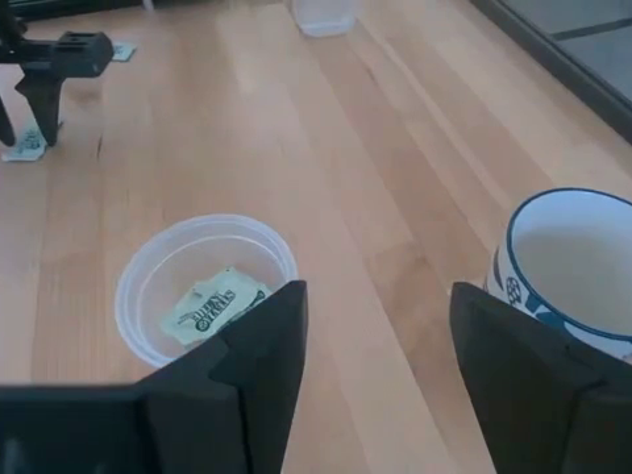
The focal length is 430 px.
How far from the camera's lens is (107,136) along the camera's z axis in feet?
1.399

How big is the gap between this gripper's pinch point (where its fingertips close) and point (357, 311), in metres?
0.193

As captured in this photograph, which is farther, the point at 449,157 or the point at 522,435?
the point at 449,157

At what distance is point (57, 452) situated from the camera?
0.036m

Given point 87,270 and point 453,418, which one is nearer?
point 453,418

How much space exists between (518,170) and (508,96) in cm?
11.5

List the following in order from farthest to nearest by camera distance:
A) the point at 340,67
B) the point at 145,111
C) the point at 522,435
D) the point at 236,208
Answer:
the point at 340,67 > the point at 145,111 > the point at 236,208 > the point at 522,435

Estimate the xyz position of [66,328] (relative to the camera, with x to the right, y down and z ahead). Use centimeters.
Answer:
(-17.1, 6.3, 30.0)

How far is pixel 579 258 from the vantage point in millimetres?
229

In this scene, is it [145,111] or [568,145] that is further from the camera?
[145,111]

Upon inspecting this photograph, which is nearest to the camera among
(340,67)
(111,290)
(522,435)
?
(522,435)

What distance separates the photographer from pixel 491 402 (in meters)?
0.082

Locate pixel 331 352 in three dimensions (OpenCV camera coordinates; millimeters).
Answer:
(10, 76, 280)

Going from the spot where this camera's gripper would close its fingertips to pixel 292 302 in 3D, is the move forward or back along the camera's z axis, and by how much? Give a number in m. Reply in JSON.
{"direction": "back", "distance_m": 0.018}

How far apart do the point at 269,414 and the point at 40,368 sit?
280mm

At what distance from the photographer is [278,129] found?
0.423 m

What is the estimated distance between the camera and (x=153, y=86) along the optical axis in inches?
18.71

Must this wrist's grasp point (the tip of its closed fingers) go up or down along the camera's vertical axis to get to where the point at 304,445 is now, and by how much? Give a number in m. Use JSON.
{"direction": "down", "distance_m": 0.102}

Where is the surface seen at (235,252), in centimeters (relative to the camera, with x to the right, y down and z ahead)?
(-5.5, 1.0, 29.6)

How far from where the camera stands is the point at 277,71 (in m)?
0.484

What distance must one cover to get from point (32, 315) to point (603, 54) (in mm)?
3004

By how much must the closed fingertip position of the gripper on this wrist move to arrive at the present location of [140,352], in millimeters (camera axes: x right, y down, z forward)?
(-110, 43, 122)

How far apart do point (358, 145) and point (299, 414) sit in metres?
0.248

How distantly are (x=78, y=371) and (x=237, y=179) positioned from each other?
190mm

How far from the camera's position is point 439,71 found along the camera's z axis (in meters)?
0.475

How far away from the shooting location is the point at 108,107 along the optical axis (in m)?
0.455

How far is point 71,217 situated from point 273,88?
0.237m
